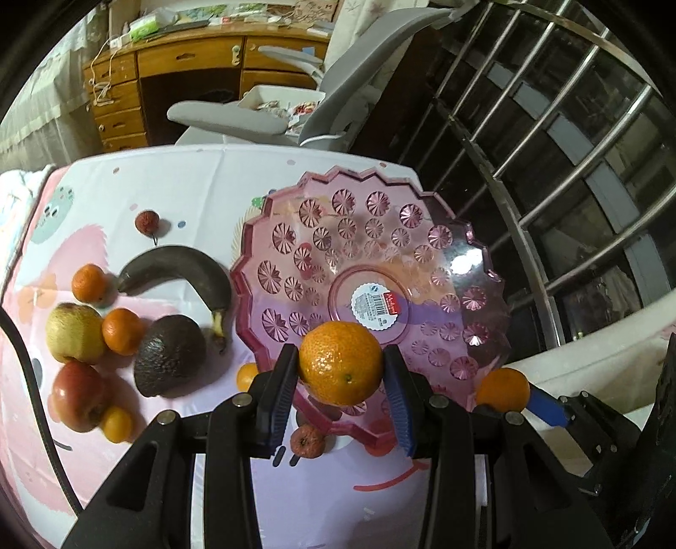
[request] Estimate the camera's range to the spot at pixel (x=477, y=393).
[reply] 146 millimeters
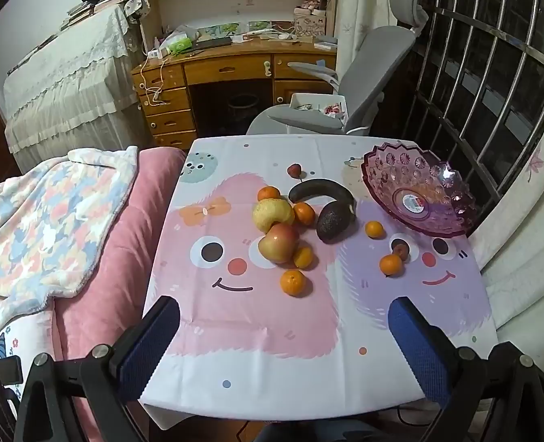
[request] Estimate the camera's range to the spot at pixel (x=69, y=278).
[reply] 515 millimeters
